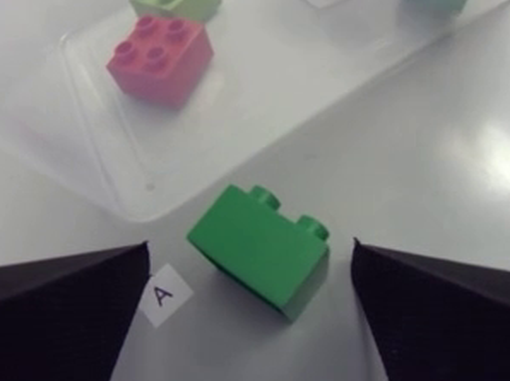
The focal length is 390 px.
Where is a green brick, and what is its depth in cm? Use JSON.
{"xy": [264, 245], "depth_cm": 8.8}
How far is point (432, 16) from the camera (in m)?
0.160
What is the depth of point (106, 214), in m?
0.140
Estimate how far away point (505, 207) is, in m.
0.111
